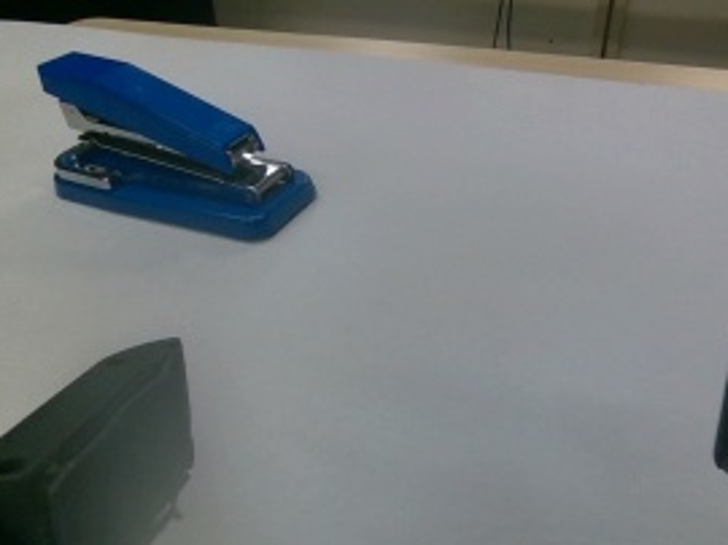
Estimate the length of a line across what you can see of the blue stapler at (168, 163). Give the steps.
Actual span ≈ 5.9 cm
Edges: (154, 220), (186, 92)
Apparent span = √((186 − 154)² + (220 − 92)²) = 132 px
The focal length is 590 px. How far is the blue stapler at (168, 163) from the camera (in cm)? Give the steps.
Distance = focal length × actual span / apparent span = 590 × 5.9 / 132 = 26.4 cm
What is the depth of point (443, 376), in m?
0.191
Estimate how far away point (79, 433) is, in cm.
6.6
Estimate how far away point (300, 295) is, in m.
0.226
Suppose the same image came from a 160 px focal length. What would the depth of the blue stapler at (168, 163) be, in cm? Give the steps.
Distance = focal length × actual span / apparent span = 160 × 5.9 / 132 = 7.2 cm
